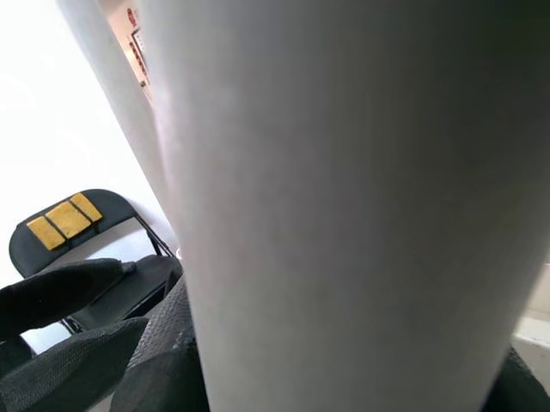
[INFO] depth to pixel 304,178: 4.3 centimeters
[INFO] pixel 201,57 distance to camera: 4.2 centimeters
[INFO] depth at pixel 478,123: 3.9 centimeters
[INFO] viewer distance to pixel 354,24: 3.7 centimeters
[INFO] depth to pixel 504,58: 3.8 centimeters
